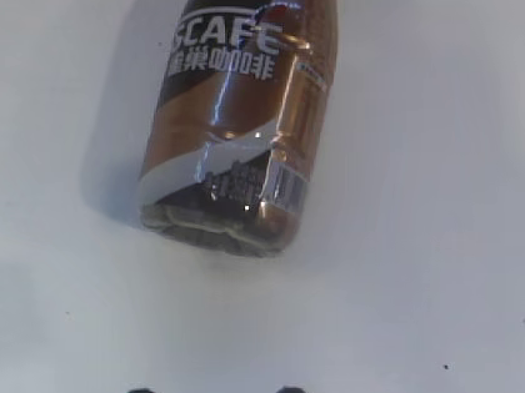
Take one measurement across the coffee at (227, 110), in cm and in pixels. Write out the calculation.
Real size ≈ 5.5 cm
Edges: (159, 95), (320, 132)
Size in pixels = √((320 - 159)² + (132 - 95)²) = 165 px
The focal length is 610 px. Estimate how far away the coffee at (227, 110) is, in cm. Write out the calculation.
Depth = focal length × real size / size in pixels = 610 × 5.5 / 165 = 20.3 cm
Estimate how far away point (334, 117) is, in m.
0.256
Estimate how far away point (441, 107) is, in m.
0.262
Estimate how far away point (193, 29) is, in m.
0.201
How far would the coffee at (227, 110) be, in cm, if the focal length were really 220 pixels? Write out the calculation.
Depth = focal length × real size / size in pixels = 220 × 5.5 / 165 = 7.3 cm
